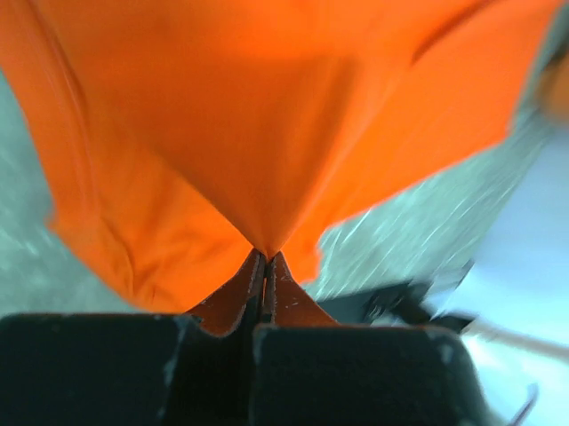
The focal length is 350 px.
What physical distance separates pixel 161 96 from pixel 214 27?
0.06 metres

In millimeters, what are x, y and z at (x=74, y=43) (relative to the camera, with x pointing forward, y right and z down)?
(195, -118, -97)

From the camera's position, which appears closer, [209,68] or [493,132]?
[209,68]

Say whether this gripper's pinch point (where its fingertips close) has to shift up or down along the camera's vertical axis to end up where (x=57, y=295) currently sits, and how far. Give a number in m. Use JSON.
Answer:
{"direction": "down", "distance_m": 0.047}

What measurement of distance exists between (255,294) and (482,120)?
52.7 centimetres

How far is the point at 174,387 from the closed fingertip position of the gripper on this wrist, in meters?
0.11

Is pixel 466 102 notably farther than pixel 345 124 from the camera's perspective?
Yes

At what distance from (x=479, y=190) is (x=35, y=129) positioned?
66.3cm

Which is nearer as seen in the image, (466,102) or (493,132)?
(466,102)

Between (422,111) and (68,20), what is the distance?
14.19 inches

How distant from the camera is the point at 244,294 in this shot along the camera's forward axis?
93 millimetres

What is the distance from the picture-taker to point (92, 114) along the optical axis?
221 mm

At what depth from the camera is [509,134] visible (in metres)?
0.58

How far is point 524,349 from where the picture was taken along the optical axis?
500 mm

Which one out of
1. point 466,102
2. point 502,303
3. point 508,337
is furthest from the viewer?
point 502,303

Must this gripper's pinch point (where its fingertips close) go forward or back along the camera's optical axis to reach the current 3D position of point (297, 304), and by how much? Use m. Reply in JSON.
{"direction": "back", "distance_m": 0.063}

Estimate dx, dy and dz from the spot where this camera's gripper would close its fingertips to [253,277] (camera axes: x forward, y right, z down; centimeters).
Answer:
(-4.2, -0.3, 0.1)

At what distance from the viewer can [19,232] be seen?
0.23 m

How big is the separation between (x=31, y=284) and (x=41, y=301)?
19 mm

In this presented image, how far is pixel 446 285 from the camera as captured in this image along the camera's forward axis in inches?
32.62

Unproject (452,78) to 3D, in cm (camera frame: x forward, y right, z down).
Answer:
(40.9, 20.0, -16.2)

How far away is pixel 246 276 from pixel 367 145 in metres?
0.31

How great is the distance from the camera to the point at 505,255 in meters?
0.80

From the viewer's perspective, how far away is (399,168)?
0.45m

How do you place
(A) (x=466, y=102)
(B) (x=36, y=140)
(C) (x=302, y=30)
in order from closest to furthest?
(B) (x=36, y=140) < (C) (x=302, y=30) < (A) (x=466, y=102)

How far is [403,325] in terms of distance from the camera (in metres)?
0.64

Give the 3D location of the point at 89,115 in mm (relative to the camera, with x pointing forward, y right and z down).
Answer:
(220, -124, -64)
